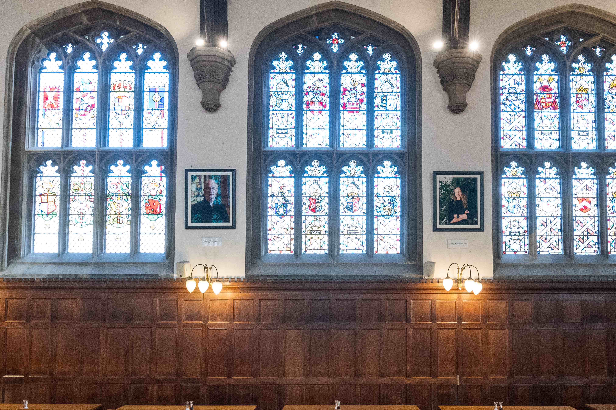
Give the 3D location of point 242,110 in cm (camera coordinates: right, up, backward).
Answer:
(-119, 172, -1026)

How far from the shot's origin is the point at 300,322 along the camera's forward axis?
9.65 metres

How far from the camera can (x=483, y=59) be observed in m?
10.3

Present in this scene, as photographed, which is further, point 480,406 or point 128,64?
point 128,64

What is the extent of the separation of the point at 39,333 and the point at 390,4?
28.6 feet

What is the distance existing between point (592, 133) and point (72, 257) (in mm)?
10086

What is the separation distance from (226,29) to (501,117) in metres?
5.40

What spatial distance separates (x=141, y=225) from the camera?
10.5 metres

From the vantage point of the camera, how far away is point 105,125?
10.8m

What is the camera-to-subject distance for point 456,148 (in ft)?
32.8

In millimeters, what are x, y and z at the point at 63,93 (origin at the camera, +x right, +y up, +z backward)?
(-4667, 2114, -10912)

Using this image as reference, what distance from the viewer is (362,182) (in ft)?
34.1

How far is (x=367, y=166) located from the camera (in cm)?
1038

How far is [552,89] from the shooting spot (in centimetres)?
1056

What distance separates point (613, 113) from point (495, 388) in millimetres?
5723

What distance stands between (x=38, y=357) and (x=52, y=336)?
0.44m

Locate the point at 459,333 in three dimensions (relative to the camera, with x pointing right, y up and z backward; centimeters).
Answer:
(268, -227, -953)

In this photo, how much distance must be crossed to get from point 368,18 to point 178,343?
697cm

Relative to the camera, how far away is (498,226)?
10100mm
